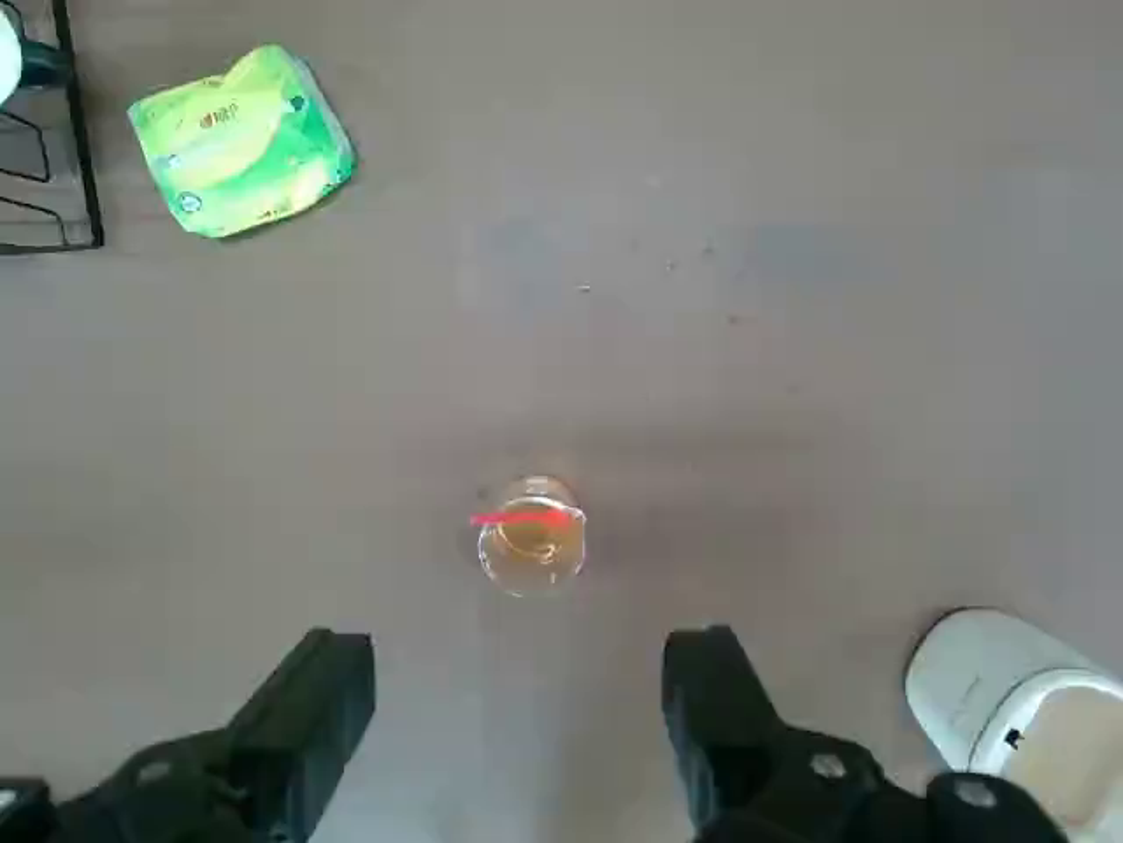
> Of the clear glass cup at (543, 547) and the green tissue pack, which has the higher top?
the clear glass cup
